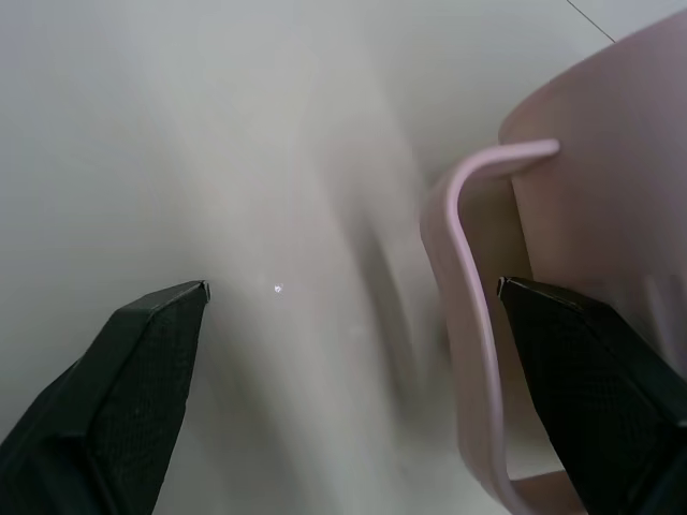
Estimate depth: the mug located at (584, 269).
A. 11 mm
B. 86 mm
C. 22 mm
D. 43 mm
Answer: B
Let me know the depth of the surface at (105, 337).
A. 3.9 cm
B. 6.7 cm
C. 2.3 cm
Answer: B
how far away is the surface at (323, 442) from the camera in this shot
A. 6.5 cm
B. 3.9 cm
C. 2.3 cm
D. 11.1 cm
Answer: D
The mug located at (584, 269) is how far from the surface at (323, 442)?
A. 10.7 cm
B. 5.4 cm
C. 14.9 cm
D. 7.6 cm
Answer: D
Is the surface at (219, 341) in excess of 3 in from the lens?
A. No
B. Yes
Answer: B
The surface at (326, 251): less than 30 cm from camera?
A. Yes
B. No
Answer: A
